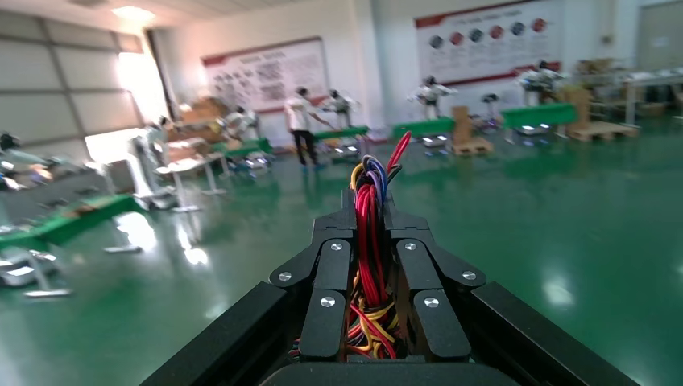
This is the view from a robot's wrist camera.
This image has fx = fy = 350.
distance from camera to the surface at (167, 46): 7.8 m
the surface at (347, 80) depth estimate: 7.6 m
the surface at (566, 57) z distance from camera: 6.9 m
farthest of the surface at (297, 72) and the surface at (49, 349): the surface at (297, 72)
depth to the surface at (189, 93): 8.1 m
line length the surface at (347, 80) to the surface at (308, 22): 1.4 m
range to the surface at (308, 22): 7.3 m
